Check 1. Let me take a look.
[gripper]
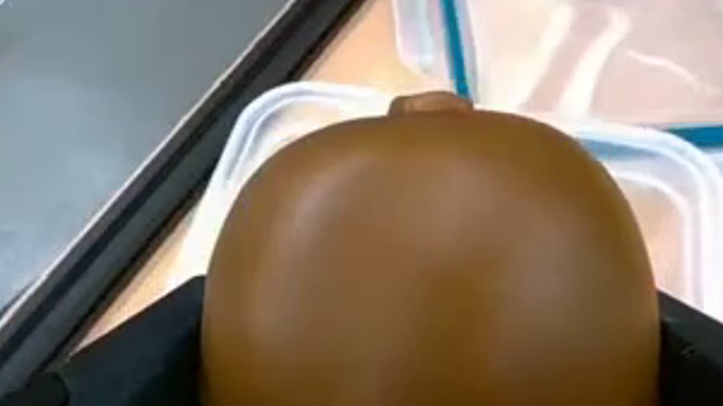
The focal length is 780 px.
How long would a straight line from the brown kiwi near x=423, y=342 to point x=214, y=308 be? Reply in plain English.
~2.4 centimetres
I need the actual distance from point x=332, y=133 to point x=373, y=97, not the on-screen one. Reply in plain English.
Roughly 21.8 centimetres.
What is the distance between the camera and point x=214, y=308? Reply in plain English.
8.3 centimetres, roughly.
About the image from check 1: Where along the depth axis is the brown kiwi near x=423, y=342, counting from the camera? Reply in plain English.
The camera is 7.4 centimetres from the brown kiwi near x=423, y=342.
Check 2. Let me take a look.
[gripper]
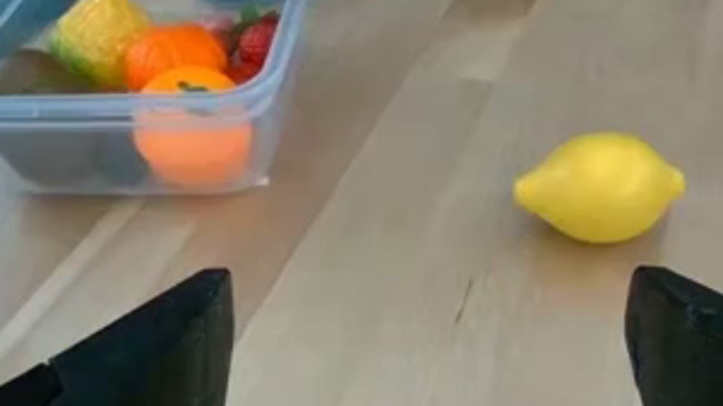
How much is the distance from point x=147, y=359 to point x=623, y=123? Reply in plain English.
About 32.2 centimetres.
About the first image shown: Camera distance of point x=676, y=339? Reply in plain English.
The camera is 8.5 centimetres from point x=676, y=339.
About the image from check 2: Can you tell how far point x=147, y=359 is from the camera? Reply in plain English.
Somewhere near 8.3 centimetres.
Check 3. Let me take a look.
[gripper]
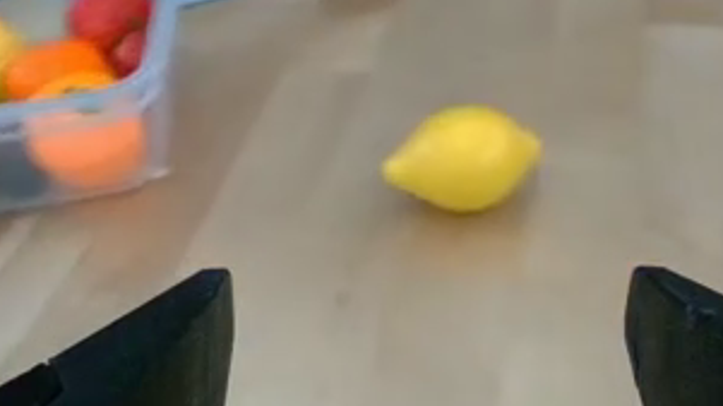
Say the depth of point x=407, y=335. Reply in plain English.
Maybe 28.7 centimetres.
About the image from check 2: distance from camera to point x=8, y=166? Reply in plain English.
Roughly 34.7 centimetres.
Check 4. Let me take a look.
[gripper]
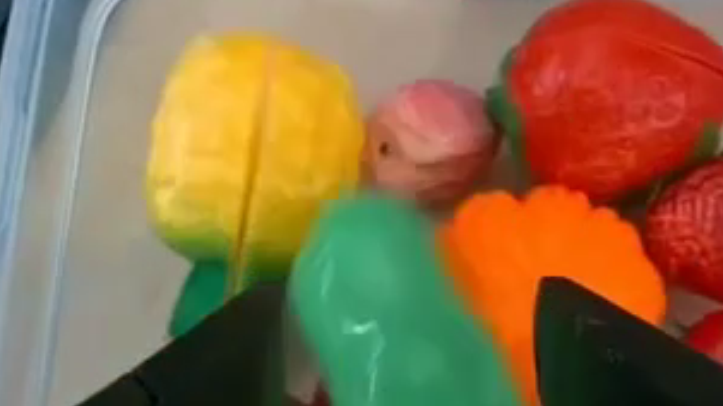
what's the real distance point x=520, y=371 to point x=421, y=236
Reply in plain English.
It comes to 3.0 centimetres.
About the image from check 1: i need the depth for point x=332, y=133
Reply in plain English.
Estimated at 8.7 centimetres.
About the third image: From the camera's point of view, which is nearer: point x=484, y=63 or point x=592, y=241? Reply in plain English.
Should be point x=592, y=241.
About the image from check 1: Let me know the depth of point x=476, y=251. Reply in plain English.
Its depth is about 7.6 centimetres.
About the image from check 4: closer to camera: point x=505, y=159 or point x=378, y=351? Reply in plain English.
I'd say point x=378, y=351.
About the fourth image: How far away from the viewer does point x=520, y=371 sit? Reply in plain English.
Depth: 14.1 centimetres.
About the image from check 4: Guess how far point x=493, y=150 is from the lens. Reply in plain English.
Roughly 17.6 centimetres.
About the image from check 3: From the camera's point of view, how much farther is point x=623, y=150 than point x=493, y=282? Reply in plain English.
Estimated 4.5 centimetres.
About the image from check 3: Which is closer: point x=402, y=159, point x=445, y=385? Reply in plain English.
It's point x=445, y=385.
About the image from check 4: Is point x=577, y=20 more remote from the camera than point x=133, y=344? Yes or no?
No.
